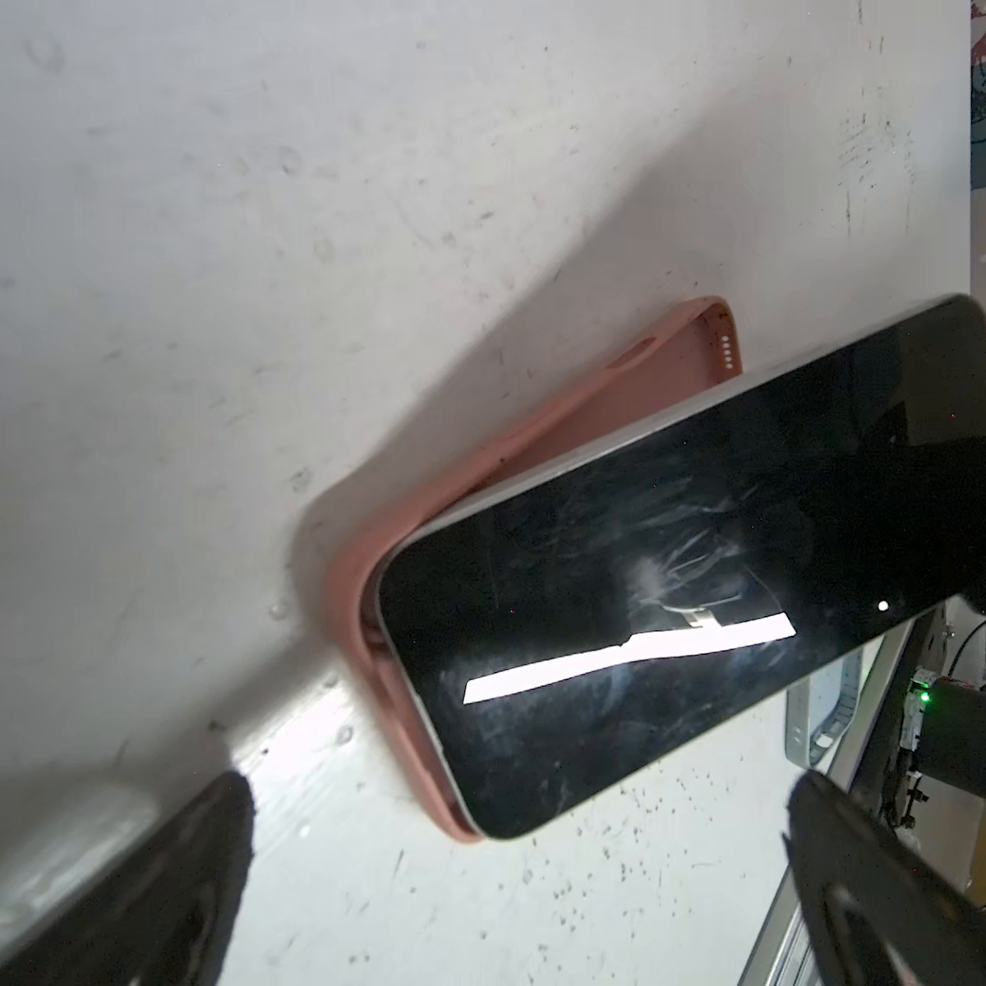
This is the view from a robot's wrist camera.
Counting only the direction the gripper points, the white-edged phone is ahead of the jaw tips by 3.5 centimeters.
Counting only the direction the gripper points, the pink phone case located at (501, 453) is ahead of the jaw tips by 5.1 centimeters.
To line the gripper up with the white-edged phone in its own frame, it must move 1.7 centimeters up.
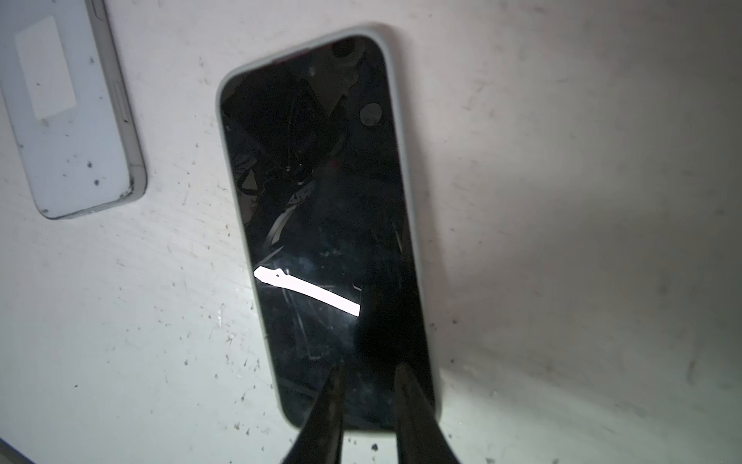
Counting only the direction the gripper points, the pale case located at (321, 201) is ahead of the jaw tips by 3.6 centimeters.
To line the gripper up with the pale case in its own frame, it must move 5.0 centimeters up.
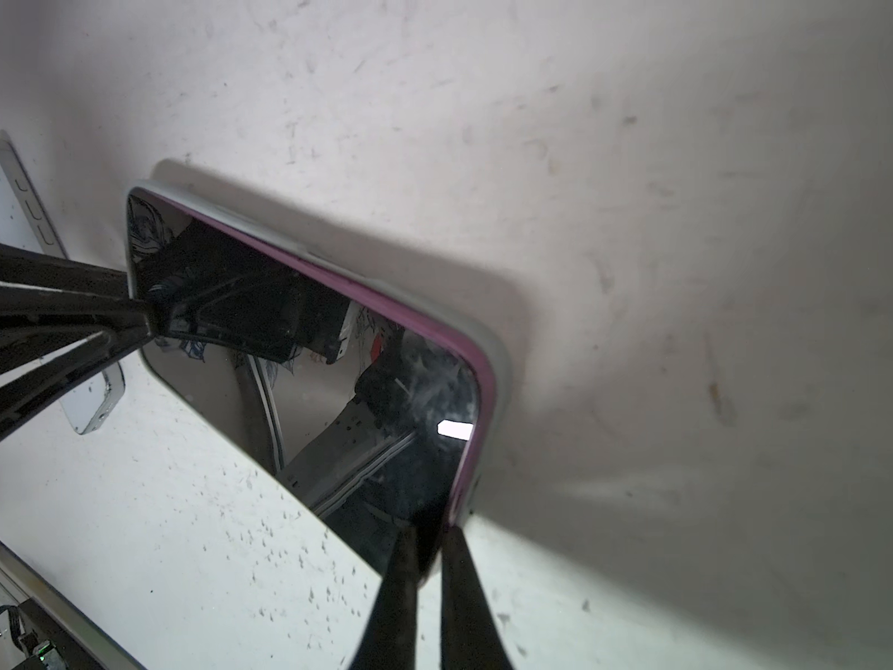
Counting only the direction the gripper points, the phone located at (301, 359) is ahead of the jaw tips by 3.7 centimeters.
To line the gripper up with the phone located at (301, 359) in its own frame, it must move 2.8 centimeters up.
